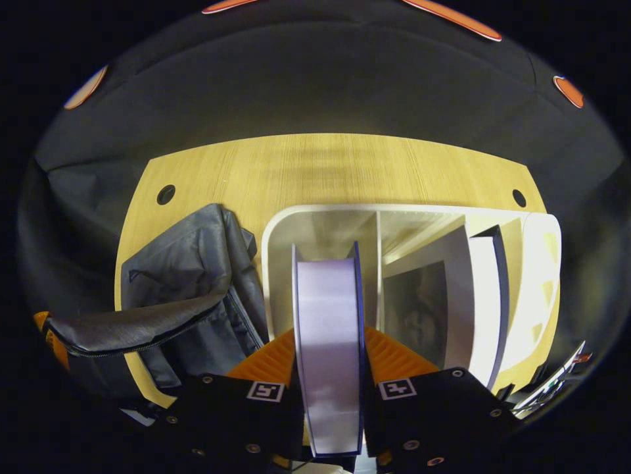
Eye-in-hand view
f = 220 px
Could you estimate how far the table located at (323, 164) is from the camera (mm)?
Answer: ~410 millimetres
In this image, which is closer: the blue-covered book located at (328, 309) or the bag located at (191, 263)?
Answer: the blue-covered book
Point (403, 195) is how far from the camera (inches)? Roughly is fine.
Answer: ~15 inches
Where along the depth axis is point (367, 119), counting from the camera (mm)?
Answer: ~376 millimetres
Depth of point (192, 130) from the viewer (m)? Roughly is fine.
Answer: ~0.35 metres
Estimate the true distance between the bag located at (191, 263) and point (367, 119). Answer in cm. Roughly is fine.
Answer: ~46 centimetres
